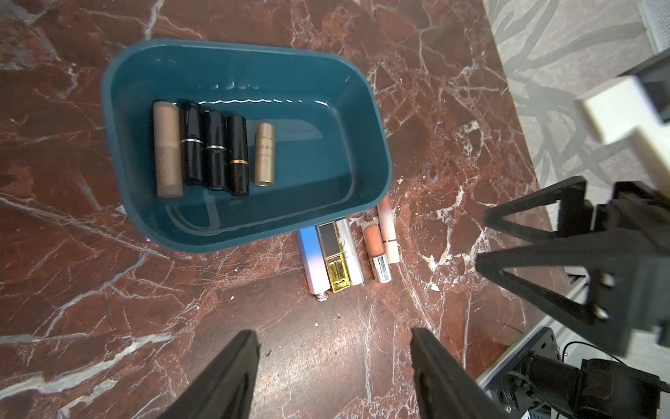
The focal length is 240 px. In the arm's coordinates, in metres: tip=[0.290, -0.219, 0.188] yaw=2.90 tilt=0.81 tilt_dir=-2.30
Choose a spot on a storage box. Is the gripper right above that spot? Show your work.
Storage box: at (308, 170)
Going straight down, the gripper lands at: (260, 294)
Error right in the image ≈ 0.049 m
Error up in the image ≈ 0.137 m
Image right, in the arm's axes = (cos(yaw), sin(yaw)) = (cos(2.90), sin(2.90)) = (-0.971, 0.239)
Image up, in the arm's axes = (-sin(yaw), cos(yaw)) = (-0.239, -0.971)
Move = error right * image right + error up * image up = 0.049 * (-0.971, 0.239) + 0.137 * (-0.239, -0.971) = (-0.080, -0.121) m
Goal = tip + move = (0.290, -0.219) + (-0.080, -0.121) = (0.210, -0.340) m
Length of the move = sqrt((-0.080)^2 + (-0.121)^2) = 0.145 m
Lined up (within 0.02 m)? 0.145 >= 0.02, so no
